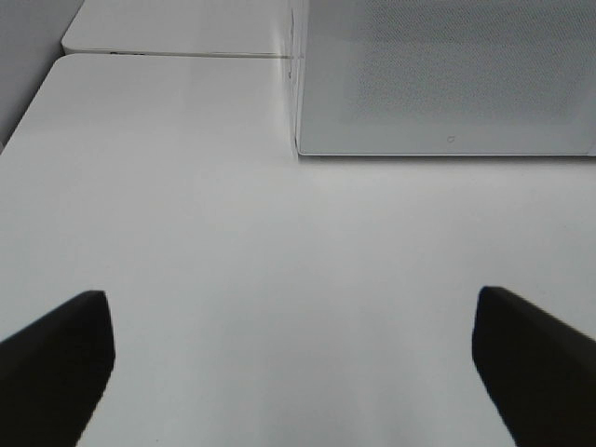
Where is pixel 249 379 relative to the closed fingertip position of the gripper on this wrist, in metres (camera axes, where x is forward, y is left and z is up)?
(0.249, 0.038, -0.109)

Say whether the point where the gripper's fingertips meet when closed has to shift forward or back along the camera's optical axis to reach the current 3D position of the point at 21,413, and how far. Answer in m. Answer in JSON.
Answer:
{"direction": "back", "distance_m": 0.038}

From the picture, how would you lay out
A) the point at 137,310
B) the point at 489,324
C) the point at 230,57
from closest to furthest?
the point at 489,324, the point at 137,310, the point at 230,57

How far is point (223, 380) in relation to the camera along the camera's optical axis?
1.210 feet

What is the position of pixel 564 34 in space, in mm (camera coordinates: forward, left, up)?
(438, -254, 159)

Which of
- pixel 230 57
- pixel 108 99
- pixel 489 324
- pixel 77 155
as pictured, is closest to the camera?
pixel 489 324

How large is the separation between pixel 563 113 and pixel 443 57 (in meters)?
0.16

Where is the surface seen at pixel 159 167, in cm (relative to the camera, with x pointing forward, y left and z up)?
(53.3, 15.8, 4.2)

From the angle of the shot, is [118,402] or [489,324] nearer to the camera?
[489,324]

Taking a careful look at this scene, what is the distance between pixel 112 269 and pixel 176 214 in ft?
0.28

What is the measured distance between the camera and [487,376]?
0.378ft

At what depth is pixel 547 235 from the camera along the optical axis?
1.577ft

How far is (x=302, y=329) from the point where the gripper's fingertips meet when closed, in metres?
0.29

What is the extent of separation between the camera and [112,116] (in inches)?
23.33

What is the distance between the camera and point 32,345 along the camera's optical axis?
89 mm

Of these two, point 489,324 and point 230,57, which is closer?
point 489,324

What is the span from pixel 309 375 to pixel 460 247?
0.20 m

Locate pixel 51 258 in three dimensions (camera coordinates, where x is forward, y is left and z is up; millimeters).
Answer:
(442, 233, -52)

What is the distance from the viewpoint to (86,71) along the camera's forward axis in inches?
25.93

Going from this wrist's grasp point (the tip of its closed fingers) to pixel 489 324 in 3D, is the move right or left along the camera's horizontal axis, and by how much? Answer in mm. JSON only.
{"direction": "right", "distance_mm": 47}

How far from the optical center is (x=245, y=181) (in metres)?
0.52

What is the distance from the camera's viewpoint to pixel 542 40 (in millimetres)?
441

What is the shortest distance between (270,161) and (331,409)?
28.7cm

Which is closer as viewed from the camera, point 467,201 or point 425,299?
point 425,299

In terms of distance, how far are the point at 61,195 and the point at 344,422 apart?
36.8cm

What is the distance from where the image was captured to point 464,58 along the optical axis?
451 millimetres

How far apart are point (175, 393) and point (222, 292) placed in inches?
3.70
